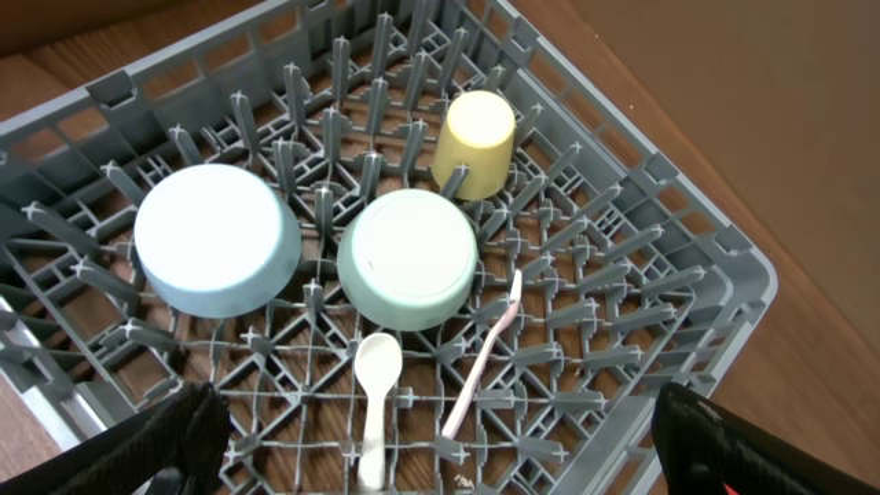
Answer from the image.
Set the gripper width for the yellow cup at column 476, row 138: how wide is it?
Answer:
Roughly 2.6 inches.
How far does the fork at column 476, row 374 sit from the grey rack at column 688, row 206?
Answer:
~10.3 inches
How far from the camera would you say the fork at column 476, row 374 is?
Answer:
Depth: 14.9 inches.
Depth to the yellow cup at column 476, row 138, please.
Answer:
Roughly 14.6 inches from the viewpoint.
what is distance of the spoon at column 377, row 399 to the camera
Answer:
Somewhere near 14.2 inches.
